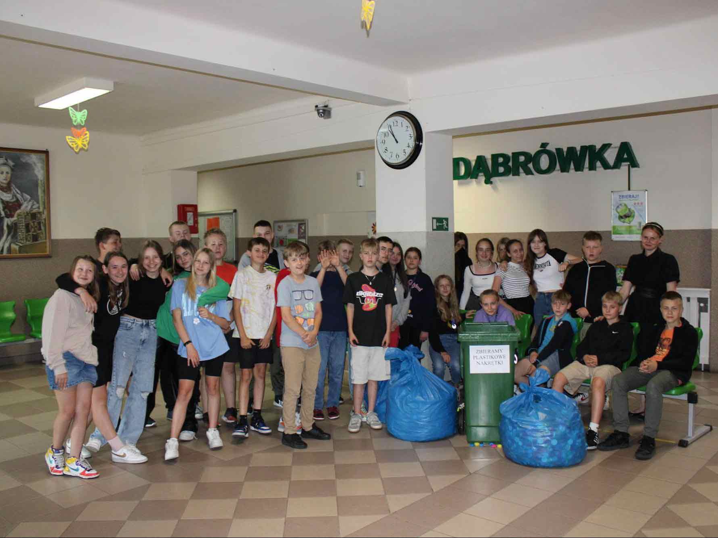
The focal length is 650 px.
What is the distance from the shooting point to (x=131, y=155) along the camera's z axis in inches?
391

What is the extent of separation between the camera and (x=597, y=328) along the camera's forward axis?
16.6 ft

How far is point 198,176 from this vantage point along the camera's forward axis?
1327 centimetres

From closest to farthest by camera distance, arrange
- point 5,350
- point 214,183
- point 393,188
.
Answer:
point 393,188 → point 5,350 → point 214,183

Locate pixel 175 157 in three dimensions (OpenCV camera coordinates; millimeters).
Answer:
(-2673, -1631, 9473)

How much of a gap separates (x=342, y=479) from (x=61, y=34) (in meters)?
3.46

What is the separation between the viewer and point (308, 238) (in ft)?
36.2

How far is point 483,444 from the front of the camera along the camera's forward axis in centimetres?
490

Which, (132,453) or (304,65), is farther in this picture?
(304,65)

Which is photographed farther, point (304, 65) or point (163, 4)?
point (304, 65)

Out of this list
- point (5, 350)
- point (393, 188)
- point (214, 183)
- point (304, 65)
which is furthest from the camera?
point (214, 183)

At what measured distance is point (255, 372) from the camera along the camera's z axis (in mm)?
5210

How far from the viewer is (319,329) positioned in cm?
539

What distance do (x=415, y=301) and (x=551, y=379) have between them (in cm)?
136

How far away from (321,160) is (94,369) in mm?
6998

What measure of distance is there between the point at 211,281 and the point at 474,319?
7.75 ft

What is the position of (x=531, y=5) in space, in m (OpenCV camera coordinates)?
(1.24, -1.90, 4.67)

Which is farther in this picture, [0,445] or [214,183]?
[214,183]

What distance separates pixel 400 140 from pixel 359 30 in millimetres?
1666

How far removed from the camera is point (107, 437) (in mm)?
4580

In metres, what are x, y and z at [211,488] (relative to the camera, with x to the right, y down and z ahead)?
(-0.94, 1.39, 4.13)

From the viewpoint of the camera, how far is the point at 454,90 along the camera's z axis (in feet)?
21.0

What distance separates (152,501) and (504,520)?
6.84ft
